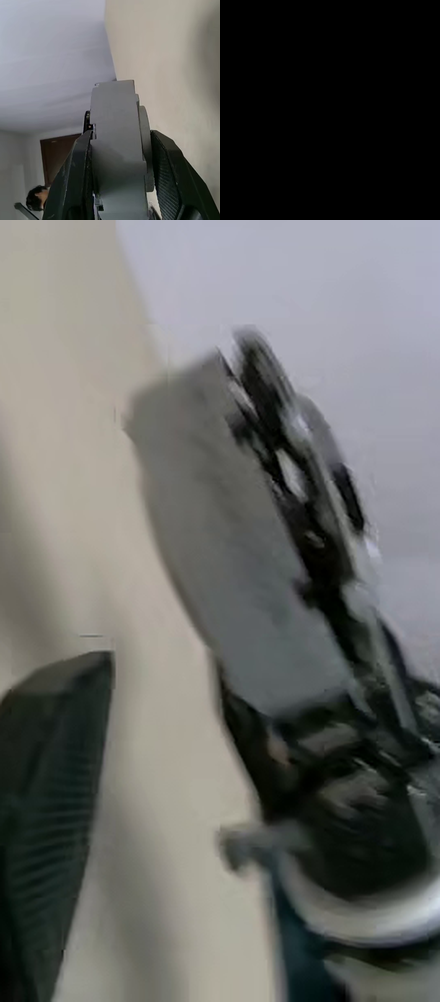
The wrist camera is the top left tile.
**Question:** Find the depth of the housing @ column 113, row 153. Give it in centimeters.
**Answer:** Depth: 8.2 cm.

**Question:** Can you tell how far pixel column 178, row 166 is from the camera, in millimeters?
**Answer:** 72 mm or so.

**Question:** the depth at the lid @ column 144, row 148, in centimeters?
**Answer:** Maybe 8.9 cm.

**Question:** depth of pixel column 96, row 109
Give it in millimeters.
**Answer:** About 95 mm from the camera.

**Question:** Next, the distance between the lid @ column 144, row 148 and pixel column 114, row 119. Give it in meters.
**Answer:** Around 0.019 m.

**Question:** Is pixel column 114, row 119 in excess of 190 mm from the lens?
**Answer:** no

